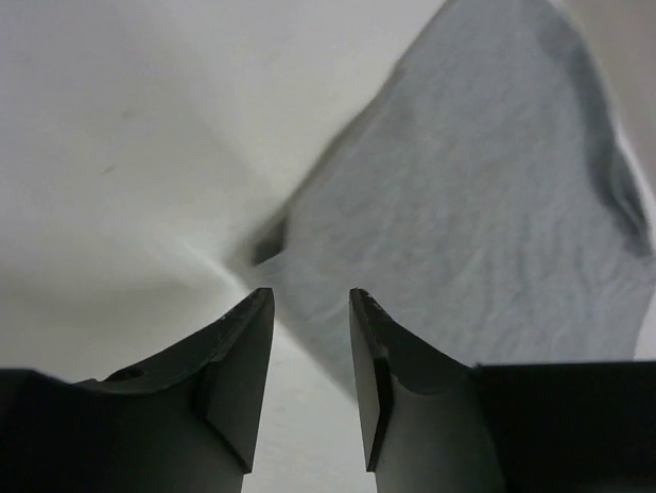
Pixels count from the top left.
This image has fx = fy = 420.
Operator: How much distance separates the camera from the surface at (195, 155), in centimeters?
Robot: 18.6 centimeters
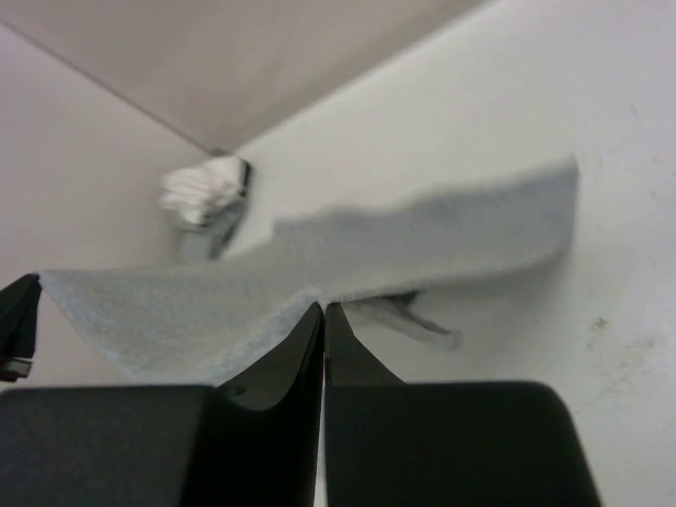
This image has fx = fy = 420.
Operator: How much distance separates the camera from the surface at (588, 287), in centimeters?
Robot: 32.3 centimeters
